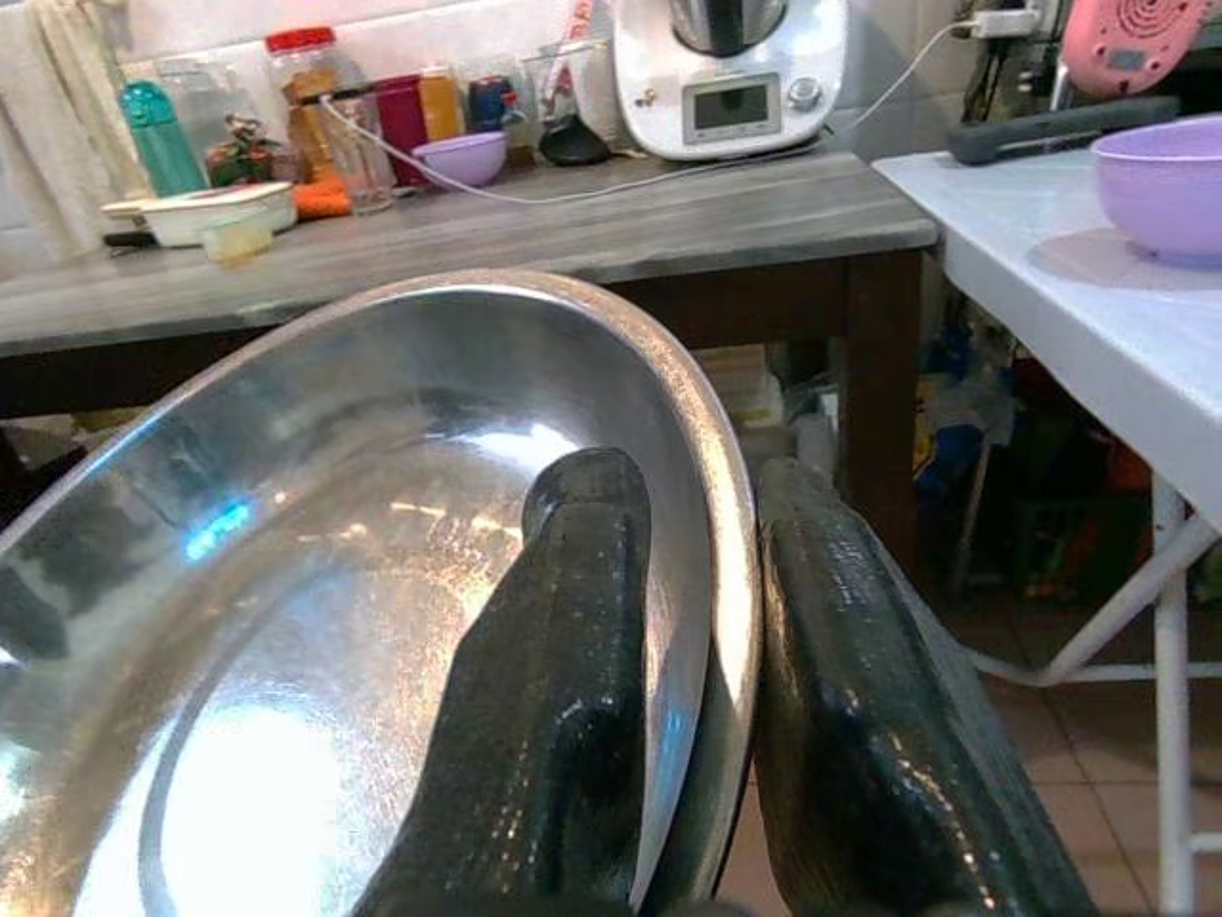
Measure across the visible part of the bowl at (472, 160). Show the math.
True size: about 10.4 cm
Edges: (430, 167), (504, 156)
Apparent size = sqrt((504 - 430)^2 + (167 - 156)^2) = 75 px
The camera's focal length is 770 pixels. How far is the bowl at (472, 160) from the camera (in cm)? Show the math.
Depth = focal length * true size / apparent size = 770 * 10.4 / 75 = 106.8 cm
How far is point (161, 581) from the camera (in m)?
0.175
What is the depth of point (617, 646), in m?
0.064
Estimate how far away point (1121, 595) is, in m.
0.755
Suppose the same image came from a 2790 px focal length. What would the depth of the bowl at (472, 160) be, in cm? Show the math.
Depth = focal length * true size / apparent size = 2790 * 10.4 / 75 = 386.9 cm
